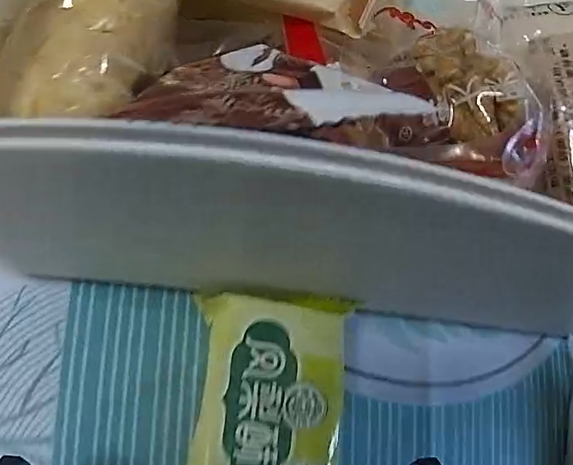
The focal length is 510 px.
Prompt: Determine the distance from the surface at (x=220, y=411) to the surface at (x=13, y=301). [centimetres] Roughly is fine. Use a full sentence.
Response: The distance of the surface at (x=220, y=411) from the surface at (x=13, y=301) is about 7 cm.

Prompt: From where the camera stands, is the surface at (x=484, y=80) or the surface at (x=13, y=301) closer? Use a full sentence.
Response: For the surface at (x=484, y=80) versus the surface at (x=13, y=301), closer to the camera is the surface at (x=484, y=80).

Prompt: 5 cm — is the surface at (x=163, y=230) closer than that to the camera?
Response: No

Prompt: Q: distance between the surface at (x=163, y=230) and the surface at (x=484, y=80) in centimetres? Roughly is fine. Use a full sentence.
Response: Measured in 3D, the distance from the surface at (x=163, y=230) to the surface at (x=484, y=80) is 8 cm.

